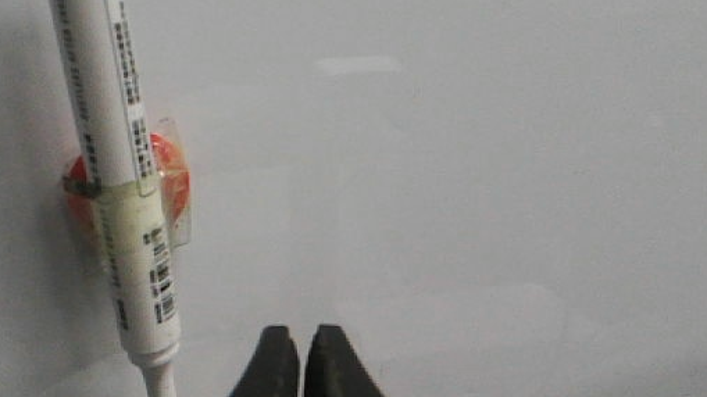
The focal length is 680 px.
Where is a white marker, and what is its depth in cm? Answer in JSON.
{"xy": [107, 139], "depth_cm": 14.6}
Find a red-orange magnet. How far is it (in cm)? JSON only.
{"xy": [178, 186], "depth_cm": 17.3}
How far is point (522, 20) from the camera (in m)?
0.228
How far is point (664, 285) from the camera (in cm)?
30.8
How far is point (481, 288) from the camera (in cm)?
25.1
